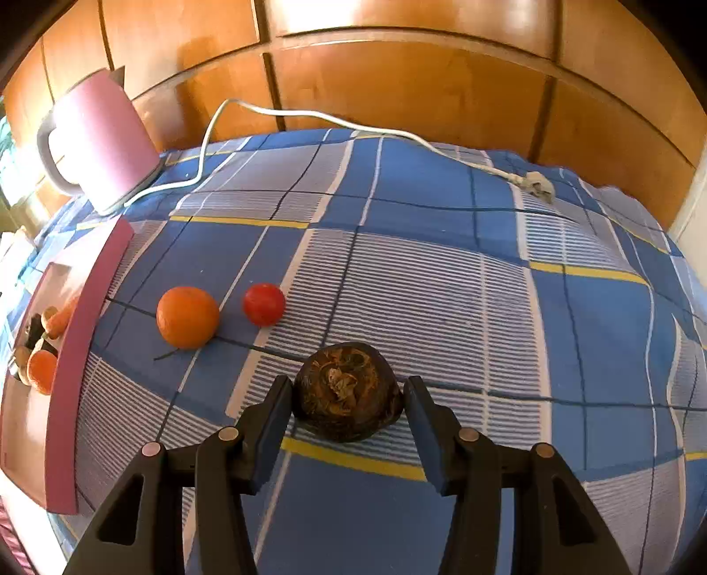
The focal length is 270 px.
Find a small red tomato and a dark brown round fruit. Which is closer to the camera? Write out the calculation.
Small red tomato: at (264, 304), depth ≈ 14.5 cm
Dark brown round fruit: at (347, 389), depth ≈ 10.3 cm
Comparison: 10.3 < 14.5
Answer: dark brown round fruit
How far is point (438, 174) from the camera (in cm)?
21.6
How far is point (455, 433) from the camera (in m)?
0.075
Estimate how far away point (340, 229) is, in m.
0.201
